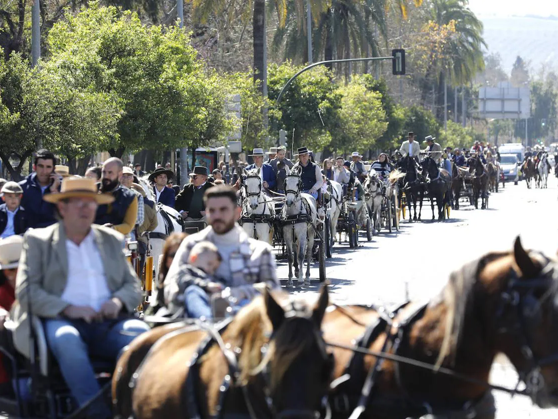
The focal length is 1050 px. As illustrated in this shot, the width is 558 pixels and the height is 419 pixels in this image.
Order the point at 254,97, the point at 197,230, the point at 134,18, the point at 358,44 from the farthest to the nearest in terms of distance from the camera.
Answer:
the point at 358,44 → the point at 254,97 → the point at 134,18 → the point at 197,230

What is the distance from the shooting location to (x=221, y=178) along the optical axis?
2070 cm

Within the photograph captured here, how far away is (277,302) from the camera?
15.6ft

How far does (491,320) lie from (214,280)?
1.84m

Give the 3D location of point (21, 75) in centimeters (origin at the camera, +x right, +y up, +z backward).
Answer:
(-521, 271, -2128)

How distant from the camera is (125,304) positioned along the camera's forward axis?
6.32 meters

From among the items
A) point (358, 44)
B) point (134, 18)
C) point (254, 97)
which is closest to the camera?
point (134, 18)

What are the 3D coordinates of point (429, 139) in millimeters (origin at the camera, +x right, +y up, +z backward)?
(5009, 2317, -35185)

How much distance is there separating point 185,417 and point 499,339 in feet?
5.25

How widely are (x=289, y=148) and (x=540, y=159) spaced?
59.6 ft

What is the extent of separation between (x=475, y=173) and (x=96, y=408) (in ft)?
117

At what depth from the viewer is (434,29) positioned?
70.7 meters

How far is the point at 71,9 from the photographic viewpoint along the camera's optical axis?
4033 centimetres

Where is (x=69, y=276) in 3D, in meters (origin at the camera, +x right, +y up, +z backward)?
(-1.23, -0.39, -6.19)

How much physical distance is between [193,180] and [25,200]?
23.4 feet

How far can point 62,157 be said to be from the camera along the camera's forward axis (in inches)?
984

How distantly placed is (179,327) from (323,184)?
1361 centimetres

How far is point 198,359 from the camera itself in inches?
210

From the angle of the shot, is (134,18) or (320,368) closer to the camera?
(320,368)

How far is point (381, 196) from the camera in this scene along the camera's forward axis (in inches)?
1107

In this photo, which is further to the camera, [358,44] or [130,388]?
[358,44]

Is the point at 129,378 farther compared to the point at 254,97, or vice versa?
the point at 254,97

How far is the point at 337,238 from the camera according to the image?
2818 centimetres
